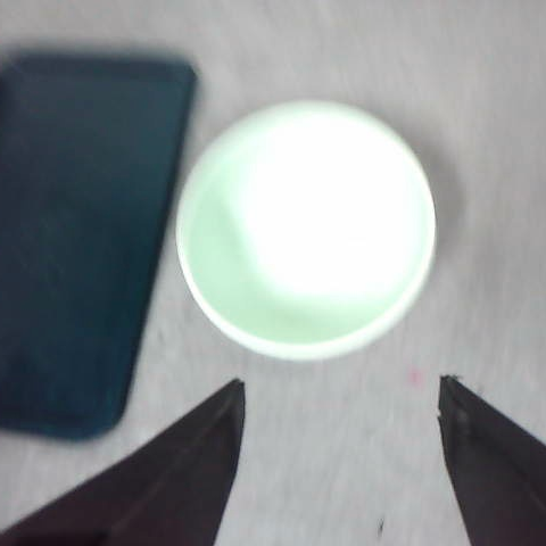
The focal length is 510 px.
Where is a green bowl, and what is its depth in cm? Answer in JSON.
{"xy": [305, 228], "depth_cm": 32.5}
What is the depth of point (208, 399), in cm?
11.2
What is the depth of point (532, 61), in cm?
32.5
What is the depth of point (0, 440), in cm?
31.7
